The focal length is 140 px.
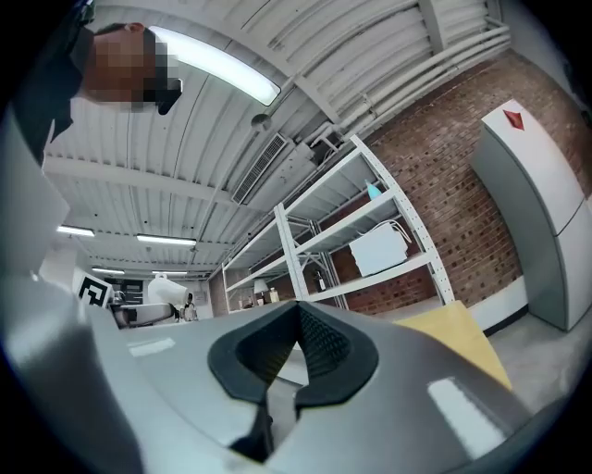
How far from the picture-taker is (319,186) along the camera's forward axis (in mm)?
1092

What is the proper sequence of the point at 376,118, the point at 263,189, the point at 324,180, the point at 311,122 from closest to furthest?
1. the point at 324,180
2. the point at 376,118
3. the point at 311,122
4. the point at 263,189

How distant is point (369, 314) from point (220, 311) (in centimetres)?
501.3

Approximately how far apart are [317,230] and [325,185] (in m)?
0.696

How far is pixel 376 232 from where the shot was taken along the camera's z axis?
0.778m

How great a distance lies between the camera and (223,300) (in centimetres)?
401.3

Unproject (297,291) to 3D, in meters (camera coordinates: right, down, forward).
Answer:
(-0.025, 0.494, 1.117)

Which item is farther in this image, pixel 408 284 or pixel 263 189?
pixel 263 189

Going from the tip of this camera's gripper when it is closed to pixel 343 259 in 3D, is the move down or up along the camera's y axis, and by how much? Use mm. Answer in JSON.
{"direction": "down", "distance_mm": 258}

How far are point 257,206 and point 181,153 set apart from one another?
131.5 cm

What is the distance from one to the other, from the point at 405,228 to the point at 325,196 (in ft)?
2.707

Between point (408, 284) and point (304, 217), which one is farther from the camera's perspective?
point (304, 217)

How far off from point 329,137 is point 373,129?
1.838 ft

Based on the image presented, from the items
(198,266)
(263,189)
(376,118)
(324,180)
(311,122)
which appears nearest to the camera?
(324,180)

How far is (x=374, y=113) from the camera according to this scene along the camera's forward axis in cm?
112.7

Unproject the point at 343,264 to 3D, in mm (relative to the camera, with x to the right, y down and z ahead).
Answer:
(491, 363, 1525)

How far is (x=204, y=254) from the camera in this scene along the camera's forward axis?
12.470ft

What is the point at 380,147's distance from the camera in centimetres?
133.8

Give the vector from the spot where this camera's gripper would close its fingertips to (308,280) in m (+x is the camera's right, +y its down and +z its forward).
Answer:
(0.116, 0.593, 1.721)

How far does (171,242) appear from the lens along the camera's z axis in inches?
80.37

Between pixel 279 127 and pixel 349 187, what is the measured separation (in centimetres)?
110.2

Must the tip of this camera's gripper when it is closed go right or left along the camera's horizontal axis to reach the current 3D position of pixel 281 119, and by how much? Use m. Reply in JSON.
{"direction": "left", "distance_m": 0.211}

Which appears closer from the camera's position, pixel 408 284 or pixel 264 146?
pixel 408 284

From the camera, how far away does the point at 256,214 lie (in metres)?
2.901

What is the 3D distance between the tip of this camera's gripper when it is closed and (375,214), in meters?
1.064

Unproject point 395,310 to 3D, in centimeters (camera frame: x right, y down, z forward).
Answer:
(87.5, 72.2, 103.9)

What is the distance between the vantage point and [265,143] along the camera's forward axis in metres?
1.580
